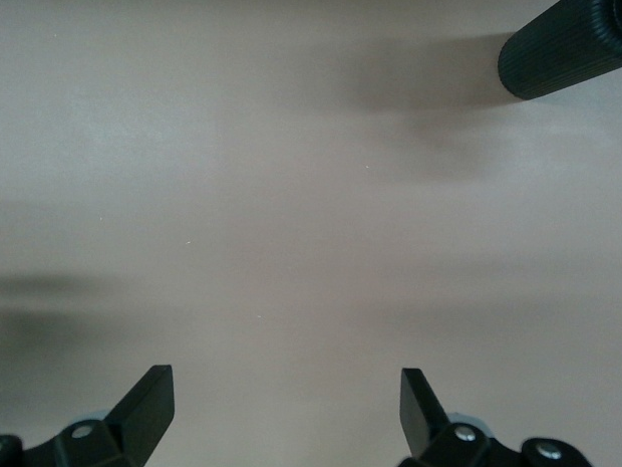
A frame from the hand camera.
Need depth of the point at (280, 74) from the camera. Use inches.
Depth: 21.3 inches.
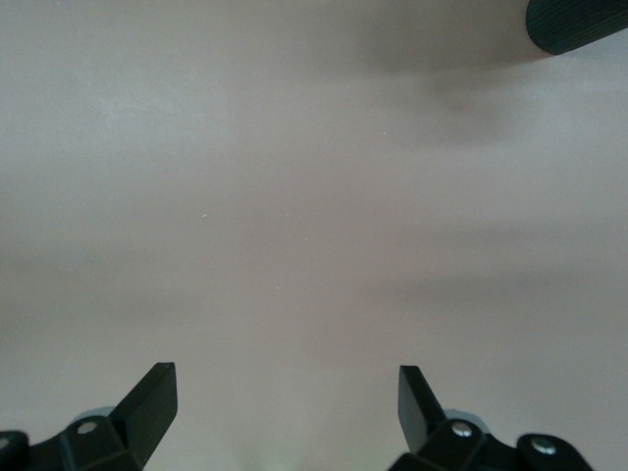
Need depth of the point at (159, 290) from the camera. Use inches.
Depth: 22.9 inches.
